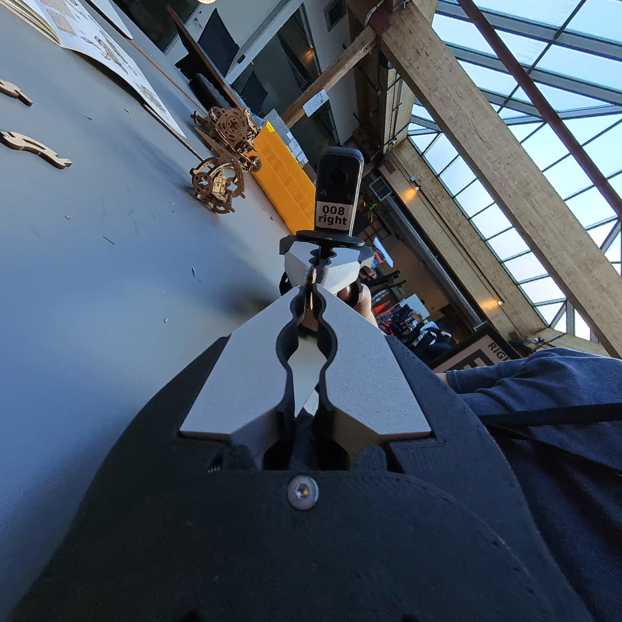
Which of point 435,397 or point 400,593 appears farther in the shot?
point 435,397

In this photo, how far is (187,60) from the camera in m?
2.152

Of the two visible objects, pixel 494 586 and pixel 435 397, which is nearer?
pixel 494 586

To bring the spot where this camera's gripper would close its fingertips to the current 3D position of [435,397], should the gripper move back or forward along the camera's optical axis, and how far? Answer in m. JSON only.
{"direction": "back", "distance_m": 0.080}

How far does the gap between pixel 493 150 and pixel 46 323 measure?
202.49 inches

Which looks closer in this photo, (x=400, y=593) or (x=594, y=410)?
(x=400, y=593)

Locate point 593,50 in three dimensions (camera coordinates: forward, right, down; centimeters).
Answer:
(376.2, 407.9, -375.2)

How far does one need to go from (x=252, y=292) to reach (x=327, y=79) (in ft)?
17.638

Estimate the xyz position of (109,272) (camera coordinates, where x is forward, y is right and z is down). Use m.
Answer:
(0.131, -0.101, -0.019)

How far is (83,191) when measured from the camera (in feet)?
0.485

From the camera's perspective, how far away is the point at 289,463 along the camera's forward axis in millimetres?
155

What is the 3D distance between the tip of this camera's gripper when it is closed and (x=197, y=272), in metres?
0.095

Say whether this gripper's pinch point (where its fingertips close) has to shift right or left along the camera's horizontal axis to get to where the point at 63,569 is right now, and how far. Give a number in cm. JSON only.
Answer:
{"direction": "left", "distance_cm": 4.1}

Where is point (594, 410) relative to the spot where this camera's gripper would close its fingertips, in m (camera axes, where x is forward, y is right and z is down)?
(0.071, 0.244, 0.100)

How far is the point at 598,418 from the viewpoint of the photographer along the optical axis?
220mm

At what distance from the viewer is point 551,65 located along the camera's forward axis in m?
4.191

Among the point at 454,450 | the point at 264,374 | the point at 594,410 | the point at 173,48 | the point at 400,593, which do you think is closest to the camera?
the point at 400,593

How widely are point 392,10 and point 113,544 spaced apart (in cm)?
578.7

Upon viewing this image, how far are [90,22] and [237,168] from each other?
0.230m

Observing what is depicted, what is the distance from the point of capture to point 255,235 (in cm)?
36.8

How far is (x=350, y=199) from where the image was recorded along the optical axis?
274 millimetres

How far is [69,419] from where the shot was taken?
0.085m

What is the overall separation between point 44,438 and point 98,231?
0.355ft

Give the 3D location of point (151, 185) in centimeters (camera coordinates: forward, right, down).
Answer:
(21.4, -13.1, -10.3)

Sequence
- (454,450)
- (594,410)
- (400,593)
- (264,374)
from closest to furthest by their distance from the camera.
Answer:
1. (400,593)
2. (454,450)
3. (264,374)
4. (594,410)

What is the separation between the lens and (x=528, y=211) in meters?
3.747

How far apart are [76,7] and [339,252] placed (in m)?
0.383
